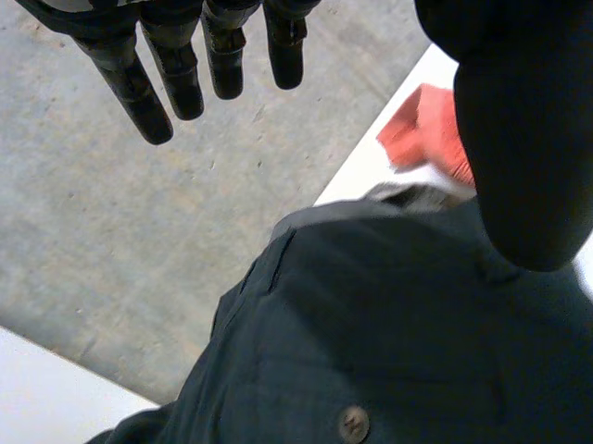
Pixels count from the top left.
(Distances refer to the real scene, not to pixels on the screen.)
straight-line distance pixel (x=35, y=272) to pixel (x=388, y=342):
471mm
button pixel:
(x=352, y=423)
dark garment position in the image:
(x=389, y=324)
